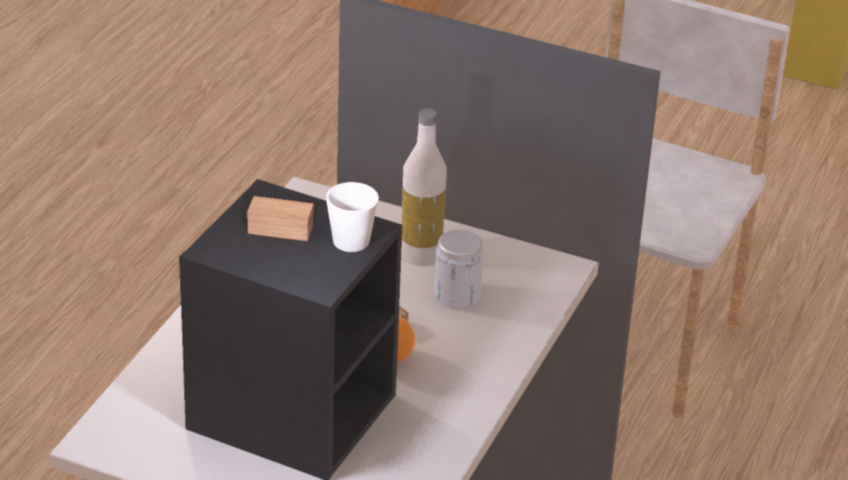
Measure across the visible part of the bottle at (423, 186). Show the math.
Physical size ≈ 7.4 cm
Endpoints: (403, 186), (445, 188)
Size in pixels = √((445 − 403)² + (188 − 186)²) = 42 px
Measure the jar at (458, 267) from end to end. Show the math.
Physical size ≈ 13.5 cm
Endpoints: (456, 307), (461, 230)
Size in pixels = √((461 − 456)² + (307 − 230)²) = 77 px
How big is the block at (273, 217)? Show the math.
Physical size ≈ 9.9 cm
Endpoints: (248, 214), (312, 222)
Size in pixels = √((312 − 248)² + (222 − 214)²) = 64 px
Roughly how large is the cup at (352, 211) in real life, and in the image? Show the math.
Physical size ≈ 10.5 cm
Endpoints: (352, 183), (352, 251)
Size in pixels = 251 − 183 = 68 px
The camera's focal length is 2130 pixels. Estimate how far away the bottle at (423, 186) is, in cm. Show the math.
Depth = focal length × physical size / size in pixels = 2130 × 7.4 / 42 = 375.3 cm
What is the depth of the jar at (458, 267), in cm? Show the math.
Depth = focal length × physical size / size in pixels = 2130 × 13.5 / 77 = 373.4 cm
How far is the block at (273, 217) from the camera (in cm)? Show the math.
Depth = focal length × physical size / size in pixels = 2130 × 9.9 / 64 = 329.5 cm
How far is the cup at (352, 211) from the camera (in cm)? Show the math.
Depth = focal length × physical size / size in pixels = 2130 × 10.5 / 68 = 328.9 cm
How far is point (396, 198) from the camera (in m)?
4.250
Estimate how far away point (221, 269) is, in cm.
321.0
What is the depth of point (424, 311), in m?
3.712
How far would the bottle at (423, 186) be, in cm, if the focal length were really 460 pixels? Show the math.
Depth = focal length × physical size / size in pixels = 460 × 7.4 / 42 = 81.0 cm
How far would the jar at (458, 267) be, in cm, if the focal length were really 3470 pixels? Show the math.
Depth = focal length × physical size / size in pixels = 3470 × 13.5 / 77 = 608.4 cm
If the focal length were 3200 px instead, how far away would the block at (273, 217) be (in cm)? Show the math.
Depth = focal length × physical size / size in pixels = 3200 × 9.9 / 64 = 495.0 cm
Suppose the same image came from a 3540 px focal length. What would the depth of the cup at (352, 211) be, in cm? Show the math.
Depth = focal length × physical size / size in pixels = 3540 × 10.5 / 68 = 546.6 cm
